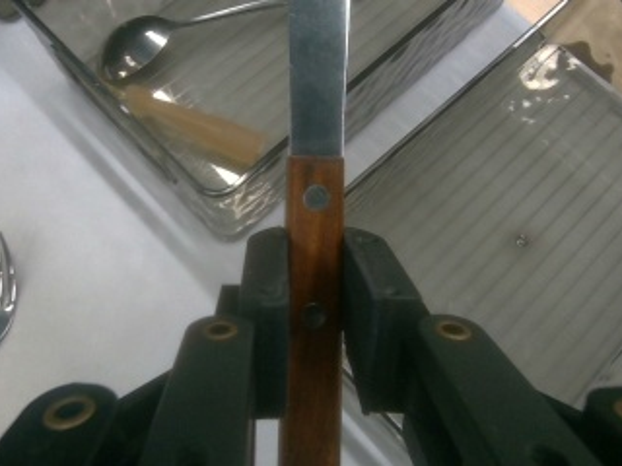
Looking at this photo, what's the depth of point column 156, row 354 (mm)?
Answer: Approx. 209 millimeters
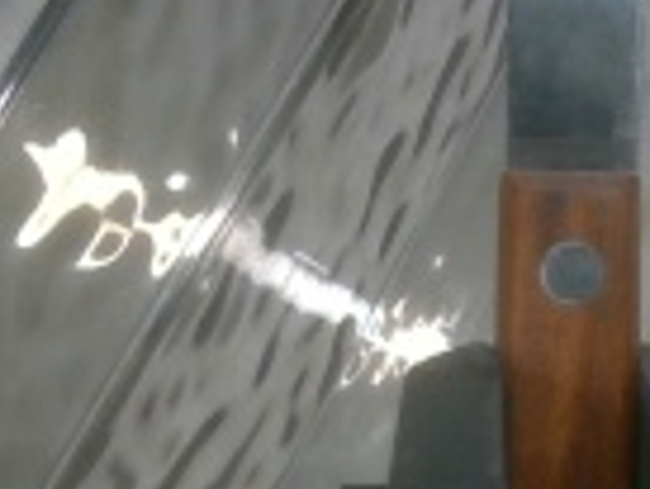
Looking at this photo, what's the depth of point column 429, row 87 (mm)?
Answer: Approx. 175 millimeters
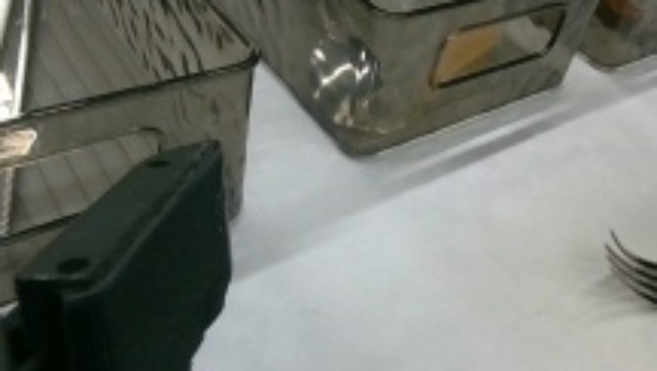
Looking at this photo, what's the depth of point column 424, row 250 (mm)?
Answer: Approx. 265 millimeters
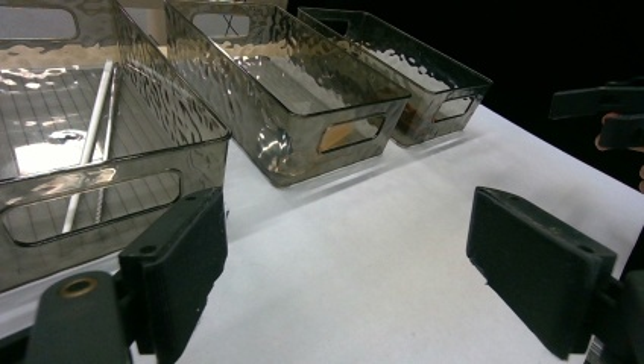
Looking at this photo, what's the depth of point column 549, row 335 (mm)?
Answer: Approx. 74 millimeters
